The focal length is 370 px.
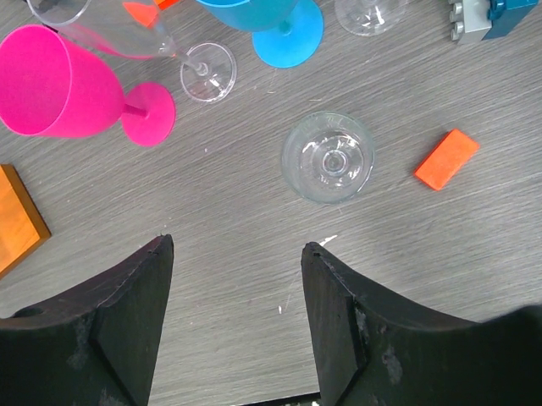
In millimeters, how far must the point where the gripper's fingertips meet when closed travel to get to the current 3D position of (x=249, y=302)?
276

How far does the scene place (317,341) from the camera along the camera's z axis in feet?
0.385

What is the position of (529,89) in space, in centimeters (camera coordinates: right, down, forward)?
(22.2, -9.8, 33.1)

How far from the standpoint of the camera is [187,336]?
0.430 meters

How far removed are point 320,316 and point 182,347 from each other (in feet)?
1.220

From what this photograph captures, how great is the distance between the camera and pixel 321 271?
0.365 feet

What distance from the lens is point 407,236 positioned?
14.30 inches

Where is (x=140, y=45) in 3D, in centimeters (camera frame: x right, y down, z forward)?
(-9.7, -11.6, 26.2)

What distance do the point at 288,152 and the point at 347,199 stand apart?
0.073m

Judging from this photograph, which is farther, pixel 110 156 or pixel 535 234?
pixel 110 156

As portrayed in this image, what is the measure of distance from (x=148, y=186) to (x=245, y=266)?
0.151 m

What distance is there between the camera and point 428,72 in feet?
1.146

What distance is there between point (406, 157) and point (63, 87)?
12.81 inches

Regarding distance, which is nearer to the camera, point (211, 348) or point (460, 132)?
point (460, 132)

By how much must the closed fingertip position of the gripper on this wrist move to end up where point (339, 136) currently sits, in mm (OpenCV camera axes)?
(76, -78, 190)

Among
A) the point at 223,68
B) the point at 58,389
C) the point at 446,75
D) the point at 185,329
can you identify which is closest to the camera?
the point at 58,389

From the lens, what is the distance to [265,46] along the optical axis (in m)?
0.381

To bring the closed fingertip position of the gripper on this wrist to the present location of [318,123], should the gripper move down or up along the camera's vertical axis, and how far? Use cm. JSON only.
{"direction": "up", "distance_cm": 8.8}

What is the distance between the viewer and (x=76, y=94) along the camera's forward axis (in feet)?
0.862

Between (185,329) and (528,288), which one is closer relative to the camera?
(528,288)

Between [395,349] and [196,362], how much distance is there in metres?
0.421

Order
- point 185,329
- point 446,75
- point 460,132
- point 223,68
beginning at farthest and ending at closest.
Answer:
point 185,329, point 223,68, point 446,75, point 460,132

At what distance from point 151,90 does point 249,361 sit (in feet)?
1.091

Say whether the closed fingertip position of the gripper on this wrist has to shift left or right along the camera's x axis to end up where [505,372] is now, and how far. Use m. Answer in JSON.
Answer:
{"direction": "right", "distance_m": 0.040}

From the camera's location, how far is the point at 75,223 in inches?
18.15

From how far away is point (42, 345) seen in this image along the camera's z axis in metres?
0.050

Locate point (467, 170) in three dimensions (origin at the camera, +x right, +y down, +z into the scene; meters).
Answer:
(0.178, -0.030, 0.347)
